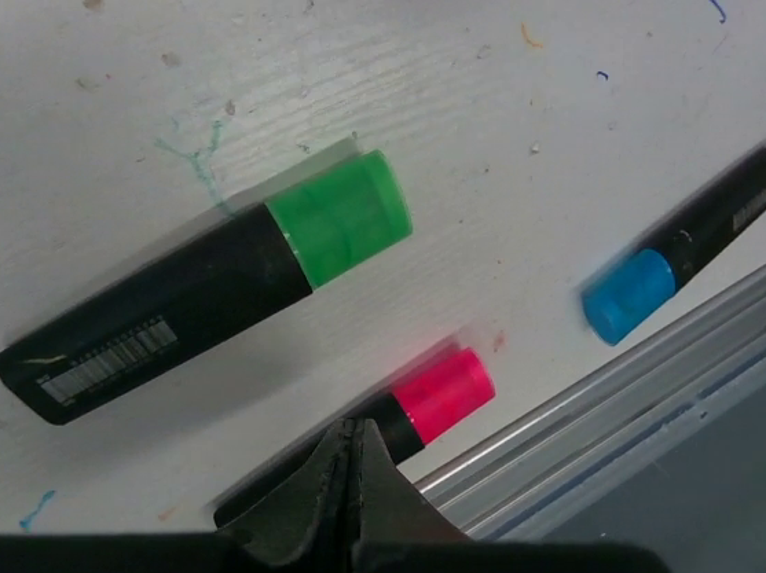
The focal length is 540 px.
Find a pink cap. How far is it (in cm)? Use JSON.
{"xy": [453, 388], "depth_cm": 18.8}
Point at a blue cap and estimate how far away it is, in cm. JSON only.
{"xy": [640, 285], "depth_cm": 20.8}
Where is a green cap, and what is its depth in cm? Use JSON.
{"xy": [343, 216], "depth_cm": 13.6}
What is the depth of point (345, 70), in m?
0.134
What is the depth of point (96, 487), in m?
0.160
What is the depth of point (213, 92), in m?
0.123
